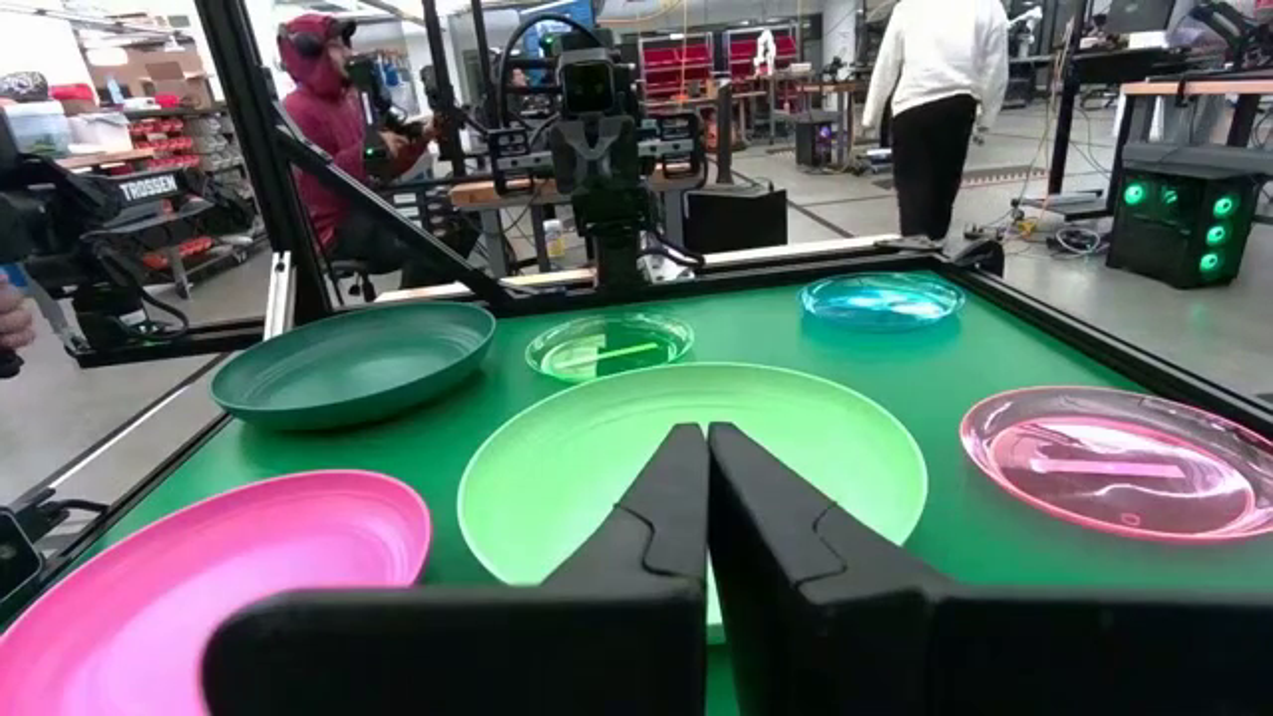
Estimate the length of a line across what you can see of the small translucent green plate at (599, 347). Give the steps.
Physical size ≈ 15.5 cm
Edges: (529, 361), (688, 327)
Size in pixels = √((688 − 529)² + (361 − 327)²) = 163 px
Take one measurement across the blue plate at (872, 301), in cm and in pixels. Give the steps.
Physical size ≈ 14.9 cm
Edges: (802, 301), (963, 301)
Size in pixels = 963 − 802 = 161 px
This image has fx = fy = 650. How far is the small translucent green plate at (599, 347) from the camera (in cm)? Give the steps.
Depth = focal length × physical size / size in pixels = 650 × 15.5 / 163 = 61.8 cm
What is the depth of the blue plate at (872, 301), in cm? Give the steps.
Depth = focal length × physical size / size in pixels = 650 × 14.9 / 161 = 60.2 cm
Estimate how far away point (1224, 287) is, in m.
2.731
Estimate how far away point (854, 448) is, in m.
0.383
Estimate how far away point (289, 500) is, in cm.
39.4
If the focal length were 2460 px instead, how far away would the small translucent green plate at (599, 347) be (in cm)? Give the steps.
Depth = focal length × physical size / size in pixels = 2460 × 15.5 / 163 = 233.9 cm
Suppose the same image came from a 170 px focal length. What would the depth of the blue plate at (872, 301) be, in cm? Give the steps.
Depth = focal length × physical size / size in pixels = 170 × 14.9 / 161 = 15.7 cm
